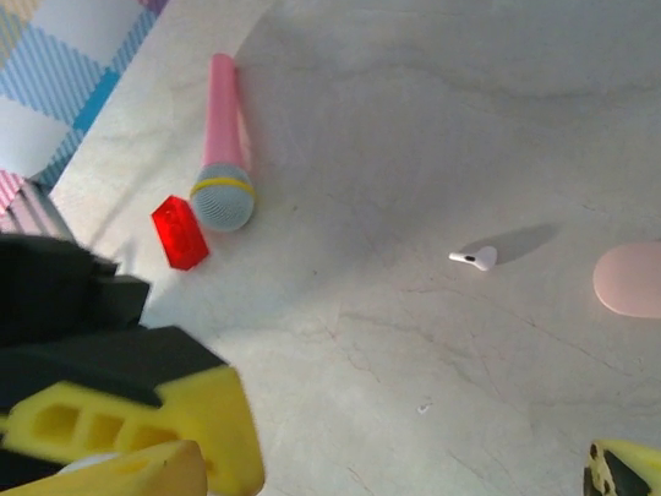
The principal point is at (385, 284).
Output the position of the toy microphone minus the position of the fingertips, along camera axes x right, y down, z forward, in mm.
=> -141, -163, 320
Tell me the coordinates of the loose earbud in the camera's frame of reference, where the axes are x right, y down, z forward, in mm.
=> 59, -17, 312
